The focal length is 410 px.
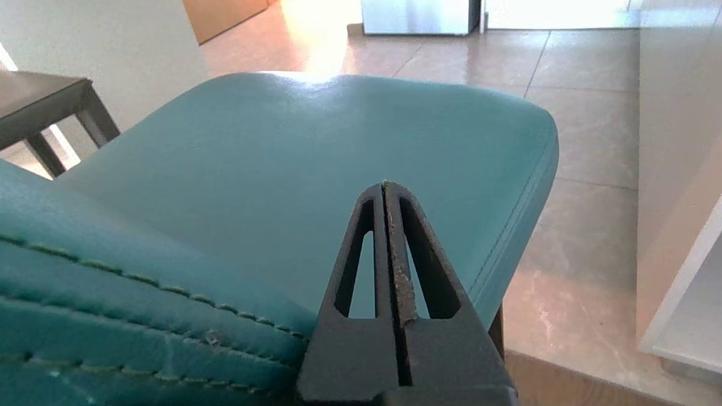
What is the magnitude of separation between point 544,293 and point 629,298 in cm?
16.3

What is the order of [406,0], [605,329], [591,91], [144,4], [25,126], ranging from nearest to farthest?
[25,126]
[605,329]
[144,4]
[591,91]
[406,0]

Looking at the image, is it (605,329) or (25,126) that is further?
(605,329)

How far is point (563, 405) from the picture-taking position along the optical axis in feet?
2.30

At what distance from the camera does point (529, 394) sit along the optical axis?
0.72 metres

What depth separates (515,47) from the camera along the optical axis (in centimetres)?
199.3

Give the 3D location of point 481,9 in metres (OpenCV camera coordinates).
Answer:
(0.609, -0.984, 2.100)

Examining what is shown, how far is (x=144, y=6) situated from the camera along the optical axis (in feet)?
3.82

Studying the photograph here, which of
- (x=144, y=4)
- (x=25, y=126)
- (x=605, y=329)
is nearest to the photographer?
(x=25, y=126)

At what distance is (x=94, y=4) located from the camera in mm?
1061

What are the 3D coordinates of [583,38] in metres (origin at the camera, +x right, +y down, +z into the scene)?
(1.052, -0.776, 1.956)

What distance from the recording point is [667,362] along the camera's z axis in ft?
2.39

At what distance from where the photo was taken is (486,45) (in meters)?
2.07

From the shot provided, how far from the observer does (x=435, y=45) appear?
2.19m

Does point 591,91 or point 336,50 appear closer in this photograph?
point 591,91

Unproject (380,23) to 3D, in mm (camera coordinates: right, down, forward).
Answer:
(110, -1061, 2428)

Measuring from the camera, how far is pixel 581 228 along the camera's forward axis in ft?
3.35

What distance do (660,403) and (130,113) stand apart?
4.745 feet

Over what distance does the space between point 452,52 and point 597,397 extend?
174.6cm

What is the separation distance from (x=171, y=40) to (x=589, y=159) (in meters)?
1.33

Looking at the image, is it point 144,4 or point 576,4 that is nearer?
point 144,4

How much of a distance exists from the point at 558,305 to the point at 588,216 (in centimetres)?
31.0

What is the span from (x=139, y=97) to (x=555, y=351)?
1288 mm
